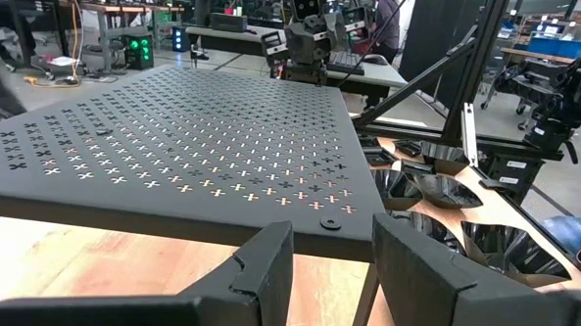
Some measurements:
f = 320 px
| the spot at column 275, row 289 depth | 7 centimeters |
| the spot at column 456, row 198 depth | 49 centimeters |
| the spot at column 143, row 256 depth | 34 centimeters |
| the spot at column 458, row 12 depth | 328 centimeters |
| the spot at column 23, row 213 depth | 15 centimeters |
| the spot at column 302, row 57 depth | 52 centimeters |
